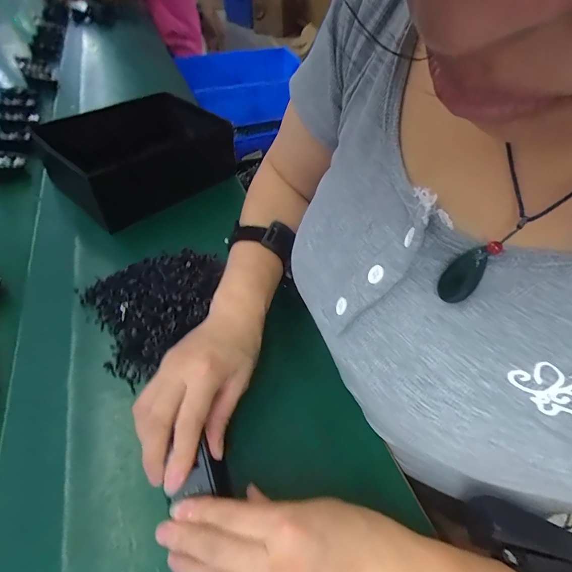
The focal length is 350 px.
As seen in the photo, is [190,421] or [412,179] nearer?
[412,179]

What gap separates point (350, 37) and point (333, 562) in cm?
32.1

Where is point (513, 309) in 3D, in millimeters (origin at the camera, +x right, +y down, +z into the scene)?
(98, 10, 151)

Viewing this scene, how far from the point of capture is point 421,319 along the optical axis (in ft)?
0.613

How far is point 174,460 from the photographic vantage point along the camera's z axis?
23.6cm

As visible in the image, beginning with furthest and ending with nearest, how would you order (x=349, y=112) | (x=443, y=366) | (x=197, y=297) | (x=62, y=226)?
(x=62, y=226)
(x=197, y=297)
(x=349, y=112)
(x=443, y=366)

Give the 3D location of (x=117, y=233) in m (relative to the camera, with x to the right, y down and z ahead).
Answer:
(-0.233, -0.072, 0.483)

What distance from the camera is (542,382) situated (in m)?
0.153

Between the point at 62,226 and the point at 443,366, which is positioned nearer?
the point at 443,366

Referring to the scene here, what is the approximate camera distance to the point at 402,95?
7.71 inches

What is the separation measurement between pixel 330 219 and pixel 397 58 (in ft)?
0.331

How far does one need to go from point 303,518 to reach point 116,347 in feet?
0.793

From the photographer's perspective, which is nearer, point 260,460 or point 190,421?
point 190,421

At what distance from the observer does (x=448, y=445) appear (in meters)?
0.183

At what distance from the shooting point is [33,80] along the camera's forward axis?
0.702 meters

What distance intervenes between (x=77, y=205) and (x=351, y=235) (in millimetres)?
460

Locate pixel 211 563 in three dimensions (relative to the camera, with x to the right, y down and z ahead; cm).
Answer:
(-4.4, 16.5, 20.8)

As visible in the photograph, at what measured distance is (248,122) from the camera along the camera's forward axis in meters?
1.205

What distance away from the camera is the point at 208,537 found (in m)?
0.215

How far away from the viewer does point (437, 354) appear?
18.0 cm

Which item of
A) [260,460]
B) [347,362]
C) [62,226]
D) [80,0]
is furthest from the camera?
[80,0]

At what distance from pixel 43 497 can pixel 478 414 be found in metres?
0.654

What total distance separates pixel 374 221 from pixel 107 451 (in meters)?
0.278
